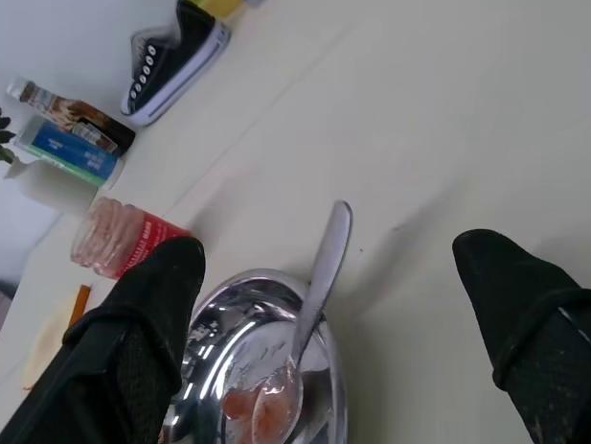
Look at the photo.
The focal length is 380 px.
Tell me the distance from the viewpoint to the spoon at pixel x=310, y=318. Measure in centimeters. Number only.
15.8
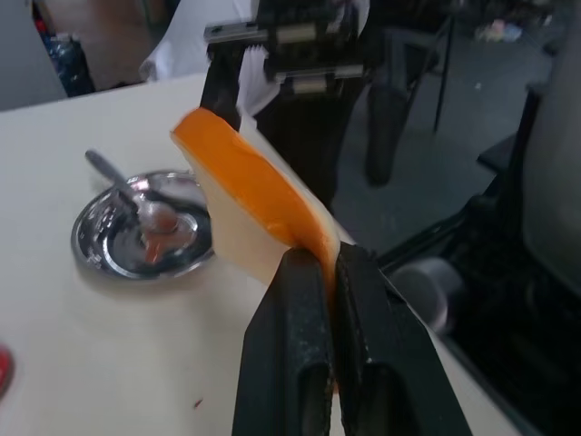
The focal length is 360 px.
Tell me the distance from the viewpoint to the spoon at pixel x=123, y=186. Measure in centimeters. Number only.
33.2
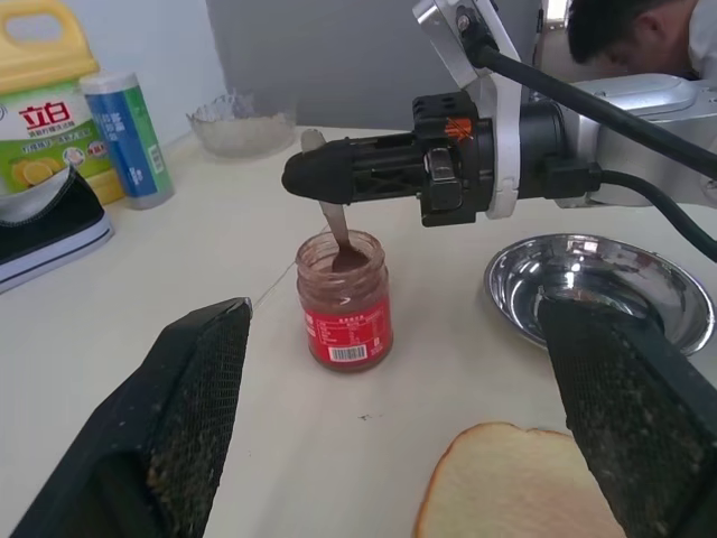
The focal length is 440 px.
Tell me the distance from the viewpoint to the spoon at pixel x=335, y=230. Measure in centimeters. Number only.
26.1
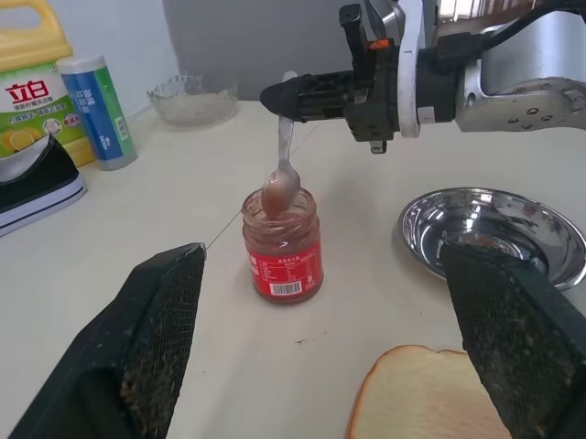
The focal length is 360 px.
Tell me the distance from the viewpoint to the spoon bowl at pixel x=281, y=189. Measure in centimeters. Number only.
24.6
